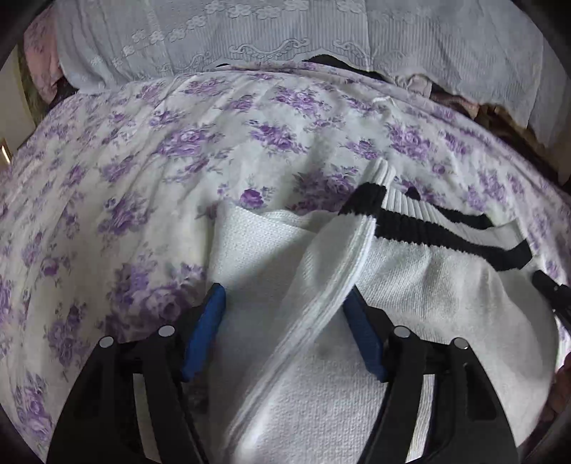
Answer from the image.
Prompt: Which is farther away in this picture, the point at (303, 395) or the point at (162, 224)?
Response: The point at (162, 224).

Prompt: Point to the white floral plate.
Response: No white floral plate in view, so I can't say.

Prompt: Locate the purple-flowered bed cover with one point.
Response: (143, 160)

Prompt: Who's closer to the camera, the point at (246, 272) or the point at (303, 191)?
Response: The point at (246, 272).

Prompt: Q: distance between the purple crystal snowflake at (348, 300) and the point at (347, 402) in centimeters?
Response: The camera can't see the purple crystal snowflake from here.

